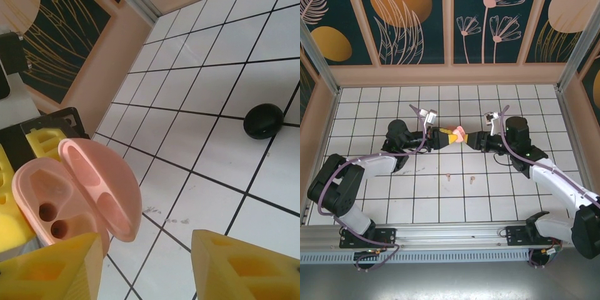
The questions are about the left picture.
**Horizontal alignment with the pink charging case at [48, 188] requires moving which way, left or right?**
Left.

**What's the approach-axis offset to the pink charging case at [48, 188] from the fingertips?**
~1.6 cm.

